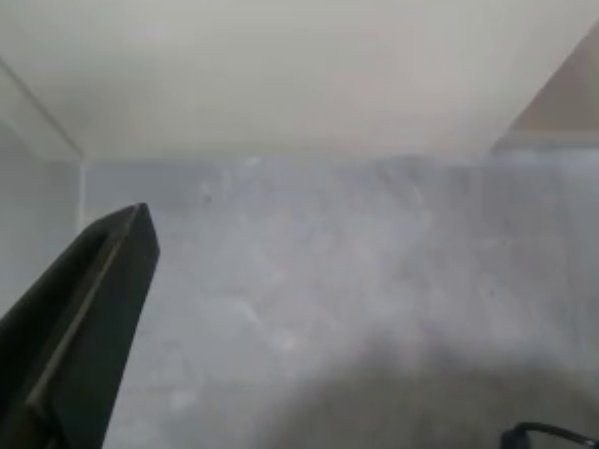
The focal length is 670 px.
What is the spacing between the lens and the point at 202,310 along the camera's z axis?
716 millimetres

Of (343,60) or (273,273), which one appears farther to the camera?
(273,273)

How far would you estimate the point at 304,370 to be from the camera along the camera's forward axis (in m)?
0.705

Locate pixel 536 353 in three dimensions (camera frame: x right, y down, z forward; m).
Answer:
(0.263, 0.143, 0.711)

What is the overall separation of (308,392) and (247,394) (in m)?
0.064

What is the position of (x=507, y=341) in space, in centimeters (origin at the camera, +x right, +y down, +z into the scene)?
(23.1, 12.9, 71.4)

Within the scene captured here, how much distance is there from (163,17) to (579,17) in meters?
0.252

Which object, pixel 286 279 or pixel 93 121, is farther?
pixel 286 279

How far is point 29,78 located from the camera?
468 mm

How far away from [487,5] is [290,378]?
446mm

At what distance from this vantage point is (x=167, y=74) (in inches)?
18.32

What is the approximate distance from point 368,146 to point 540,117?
0.577 feet

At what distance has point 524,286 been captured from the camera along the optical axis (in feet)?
2.388

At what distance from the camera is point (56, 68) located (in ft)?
1.494

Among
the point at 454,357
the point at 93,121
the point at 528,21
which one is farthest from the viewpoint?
the point at 454,357

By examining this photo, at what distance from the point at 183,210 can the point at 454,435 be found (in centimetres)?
38.0

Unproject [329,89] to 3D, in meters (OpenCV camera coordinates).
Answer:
(0.023, -0.100, 0.498)

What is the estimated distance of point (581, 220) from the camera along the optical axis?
2.445ft

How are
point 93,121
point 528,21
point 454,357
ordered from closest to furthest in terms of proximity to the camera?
point 528,21, point 93,121, point 454,357

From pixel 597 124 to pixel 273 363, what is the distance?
1.350ft

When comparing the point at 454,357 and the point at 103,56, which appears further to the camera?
the point at 454,357

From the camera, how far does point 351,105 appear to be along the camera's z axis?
52.9cm

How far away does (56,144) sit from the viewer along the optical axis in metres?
0.591
